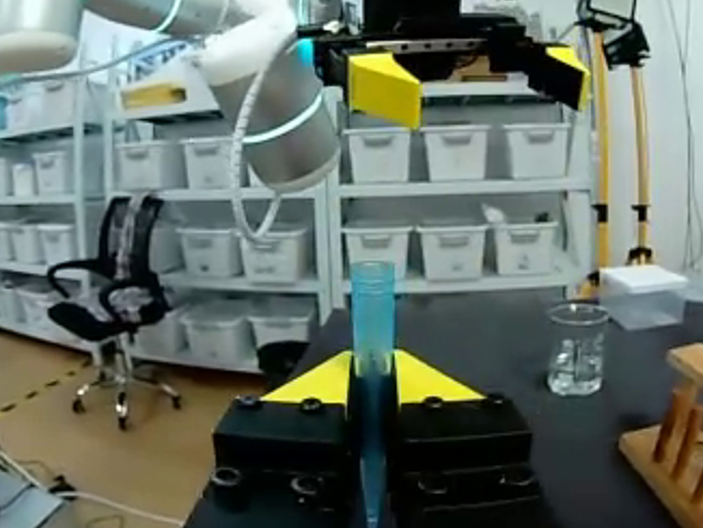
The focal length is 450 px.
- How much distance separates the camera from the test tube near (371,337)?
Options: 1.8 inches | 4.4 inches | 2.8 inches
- 4.4 inches
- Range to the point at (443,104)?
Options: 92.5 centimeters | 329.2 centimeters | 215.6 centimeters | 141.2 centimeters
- 215.6 centimeters
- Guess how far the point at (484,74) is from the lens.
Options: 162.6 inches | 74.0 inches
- 74.0 inches
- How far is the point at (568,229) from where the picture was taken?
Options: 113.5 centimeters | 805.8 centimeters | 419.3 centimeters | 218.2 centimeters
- 218.2 centimeters
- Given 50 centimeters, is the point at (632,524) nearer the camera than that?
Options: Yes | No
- Yes
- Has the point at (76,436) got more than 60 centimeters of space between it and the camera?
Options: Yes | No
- Yes
